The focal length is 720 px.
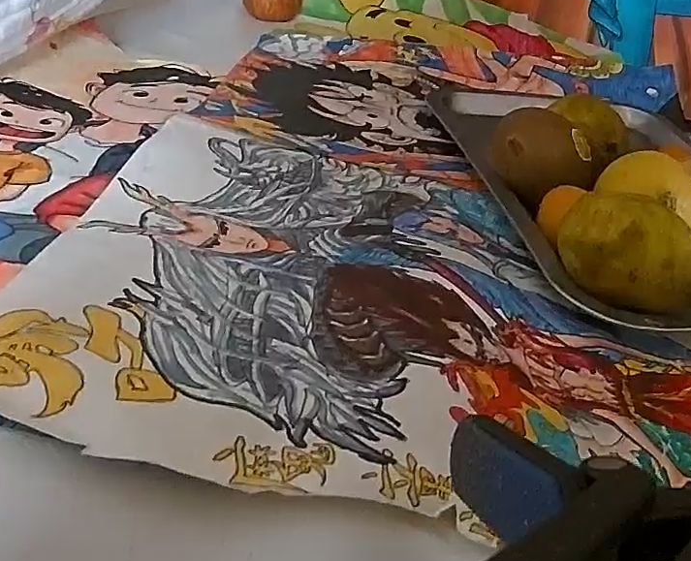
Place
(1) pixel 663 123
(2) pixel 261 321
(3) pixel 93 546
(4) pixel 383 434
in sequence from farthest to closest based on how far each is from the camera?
(1) pixel 663 123
(2) pixel 261 321
(4) pixel 383 434
(3) pixel 93 546

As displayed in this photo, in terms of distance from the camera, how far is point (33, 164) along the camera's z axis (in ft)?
1.08

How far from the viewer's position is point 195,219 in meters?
0.31

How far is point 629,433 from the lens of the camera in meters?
0.24

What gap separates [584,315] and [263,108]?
0.26 meters

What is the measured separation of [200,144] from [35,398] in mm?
205

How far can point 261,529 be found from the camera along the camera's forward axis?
172 mm

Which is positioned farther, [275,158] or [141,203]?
[275,158]

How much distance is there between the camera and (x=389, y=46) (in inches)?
23.74

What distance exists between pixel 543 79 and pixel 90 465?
514mm

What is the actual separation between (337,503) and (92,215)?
17.6 centimetres

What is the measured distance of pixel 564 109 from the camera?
0.42 metres

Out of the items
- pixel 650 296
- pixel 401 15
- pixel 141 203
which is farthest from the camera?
pixel 401 15

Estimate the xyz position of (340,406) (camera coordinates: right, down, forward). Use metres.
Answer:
(-0.001, 0.036, 0.204)

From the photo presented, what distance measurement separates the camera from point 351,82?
0.55m

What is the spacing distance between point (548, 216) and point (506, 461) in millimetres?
230

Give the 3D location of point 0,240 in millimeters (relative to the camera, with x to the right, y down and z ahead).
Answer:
(-137, -15, 263)

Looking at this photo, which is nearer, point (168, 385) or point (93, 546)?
point (93, 546)

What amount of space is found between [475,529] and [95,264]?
167 mm

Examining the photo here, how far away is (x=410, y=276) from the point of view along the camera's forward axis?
0.28 meters

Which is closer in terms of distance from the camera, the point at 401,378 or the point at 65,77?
the point at 401,378

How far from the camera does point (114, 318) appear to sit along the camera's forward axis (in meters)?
0.23

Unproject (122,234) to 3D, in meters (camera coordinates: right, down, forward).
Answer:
(-0.091, -0.018, 0.283)
